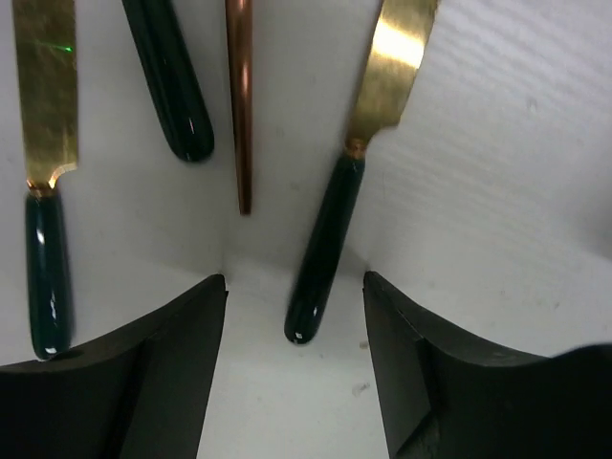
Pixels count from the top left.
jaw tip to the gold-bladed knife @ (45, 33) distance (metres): 0.117
